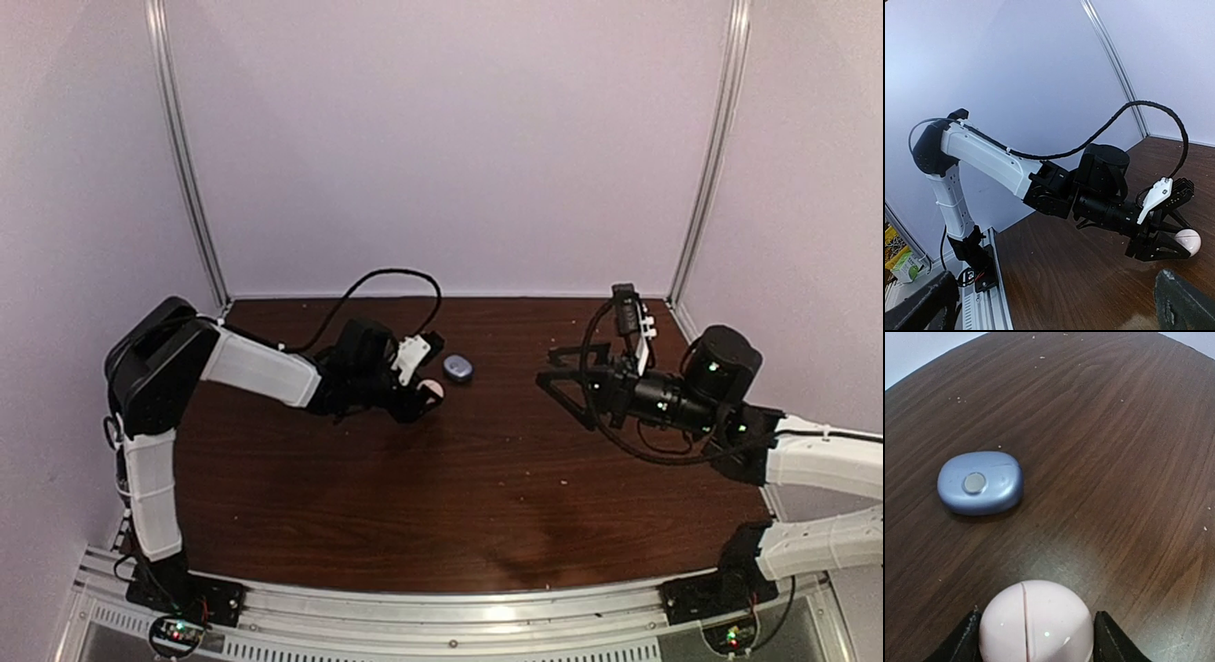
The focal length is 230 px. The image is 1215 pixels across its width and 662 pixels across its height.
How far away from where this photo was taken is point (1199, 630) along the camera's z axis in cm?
12.4

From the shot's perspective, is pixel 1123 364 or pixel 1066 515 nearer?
pixel 1066 515

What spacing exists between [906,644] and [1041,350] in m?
0.384

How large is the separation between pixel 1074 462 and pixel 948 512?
0.110m

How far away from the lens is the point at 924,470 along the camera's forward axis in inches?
7.27

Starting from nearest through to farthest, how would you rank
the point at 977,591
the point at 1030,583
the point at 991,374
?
the point at 1030,583
the point at 977,591
the point at 991,374

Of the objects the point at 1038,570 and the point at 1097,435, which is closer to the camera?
the point at 1038,570

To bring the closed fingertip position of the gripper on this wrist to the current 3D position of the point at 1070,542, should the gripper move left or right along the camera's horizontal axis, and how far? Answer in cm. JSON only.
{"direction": "right", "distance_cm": 1.9}

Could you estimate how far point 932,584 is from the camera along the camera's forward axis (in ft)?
0.449

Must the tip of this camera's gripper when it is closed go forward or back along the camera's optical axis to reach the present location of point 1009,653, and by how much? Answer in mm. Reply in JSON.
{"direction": "back", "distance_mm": 20}

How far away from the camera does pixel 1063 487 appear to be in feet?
0.589

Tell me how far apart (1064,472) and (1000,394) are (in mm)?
130

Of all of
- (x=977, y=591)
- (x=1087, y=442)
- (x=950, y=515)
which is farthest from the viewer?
(x=1087, y=442)

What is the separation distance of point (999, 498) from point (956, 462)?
4.4cm

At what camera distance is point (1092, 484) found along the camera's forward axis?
18.2cm

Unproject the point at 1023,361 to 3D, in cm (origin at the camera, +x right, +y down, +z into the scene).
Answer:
(-3.4, -19.0, 28.5)

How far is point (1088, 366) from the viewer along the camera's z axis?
0.280 meters

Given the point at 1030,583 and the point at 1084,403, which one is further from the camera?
the point at 1084,403

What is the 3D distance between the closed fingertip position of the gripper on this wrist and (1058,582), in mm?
53

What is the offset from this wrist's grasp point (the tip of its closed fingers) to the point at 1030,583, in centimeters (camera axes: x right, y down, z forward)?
(-0.3, -1.9, 0.2)

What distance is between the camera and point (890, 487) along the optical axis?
0.175 m

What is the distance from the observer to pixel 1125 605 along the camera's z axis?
0.445 feet

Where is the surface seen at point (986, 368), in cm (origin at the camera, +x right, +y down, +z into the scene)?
(-8.4, -17.5, 27.4)

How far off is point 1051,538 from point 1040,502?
3.0 cm

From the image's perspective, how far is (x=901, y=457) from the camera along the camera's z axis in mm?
193

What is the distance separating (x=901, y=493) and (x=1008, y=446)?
10.4cm

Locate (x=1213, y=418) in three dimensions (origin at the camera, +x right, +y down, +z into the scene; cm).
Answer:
(21.7, -10.4, 24.3)
